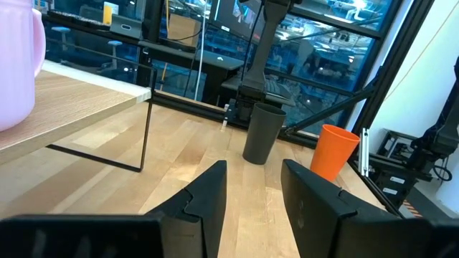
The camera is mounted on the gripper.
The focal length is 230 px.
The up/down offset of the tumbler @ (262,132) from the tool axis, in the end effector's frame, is 0.127m down.
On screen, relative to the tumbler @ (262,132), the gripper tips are lower.
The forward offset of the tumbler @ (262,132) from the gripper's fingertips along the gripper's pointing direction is 0.398m.
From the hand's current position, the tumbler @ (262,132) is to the right.
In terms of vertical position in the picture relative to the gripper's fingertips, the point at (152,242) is further down.
